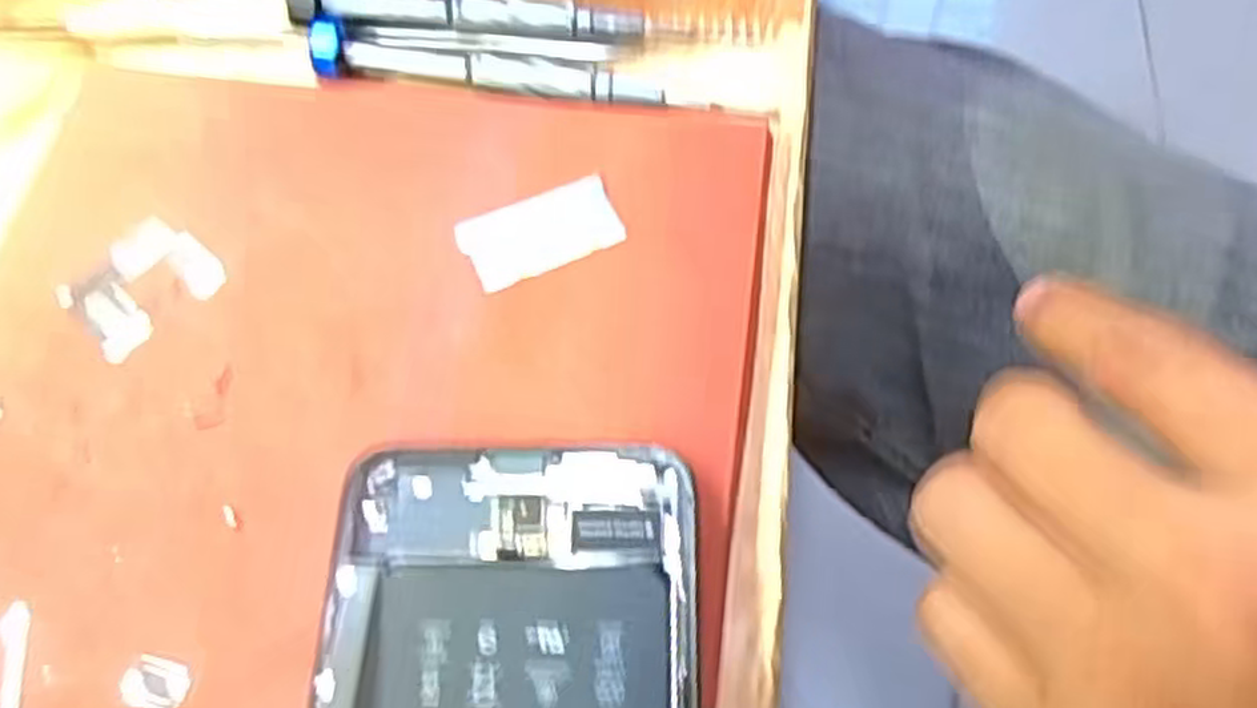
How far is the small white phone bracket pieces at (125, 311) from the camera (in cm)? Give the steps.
Opposite edges: (91, 332), (204, 244)
True size parallel to the image plane ≈ 3.6 cm
Size in the image = √((204 - 91)² + (332 - 244)²) = 143 px
Focal length ≈ 940 px
Distance = focal length · true size / size in the image = 940 · 3.6 / 143 = 23.7 cm
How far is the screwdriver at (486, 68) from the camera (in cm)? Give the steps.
Opposite edges: (310, 59), (664, 93)
True size parallel to the image plane ≈ 9.7 cm
Size in the image = √((664 - 310)² + (93 - 59)²) = 356 px
Distance = focal length · true size / size in the image = 940 · 9.7 / 356 = 25.6 cm
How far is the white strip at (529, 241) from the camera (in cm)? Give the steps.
Opposite edges: (469, 260), (613, 205)
True size parallel to the image plane ≈ 3.9 cm
Size in the image = √((613 - 469)² + (260 - 205)²) = 154 px
Distance = focal length · true size / size in the image = 940 · 3.9 / 154 = 23.8 cm
